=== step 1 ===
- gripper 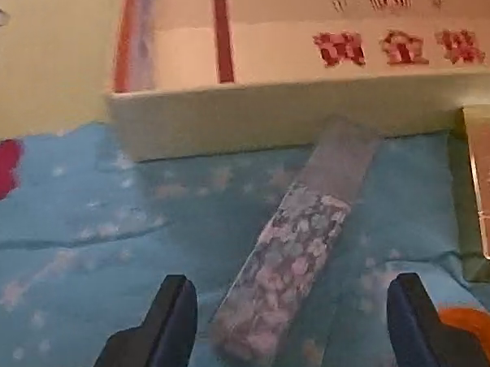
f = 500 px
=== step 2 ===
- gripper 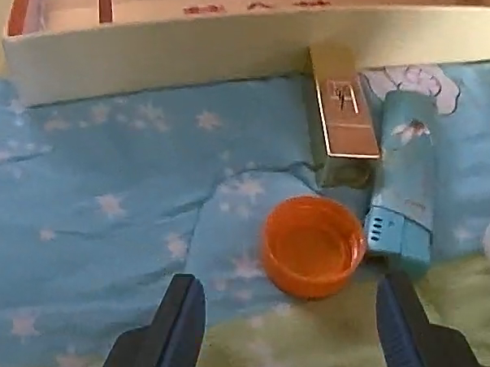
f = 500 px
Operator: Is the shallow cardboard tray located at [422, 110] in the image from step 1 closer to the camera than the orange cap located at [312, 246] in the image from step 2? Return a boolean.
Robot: false
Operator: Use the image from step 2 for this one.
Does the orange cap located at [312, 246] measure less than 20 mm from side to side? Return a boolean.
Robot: false
